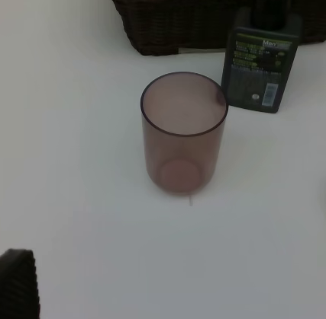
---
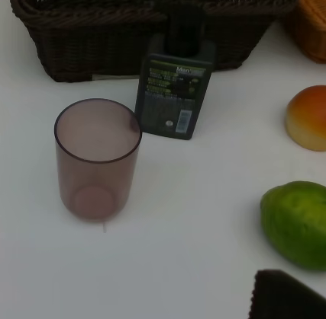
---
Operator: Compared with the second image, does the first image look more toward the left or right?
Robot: Left.
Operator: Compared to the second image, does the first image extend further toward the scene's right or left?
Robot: Left.
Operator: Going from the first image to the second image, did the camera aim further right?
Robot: Yes.
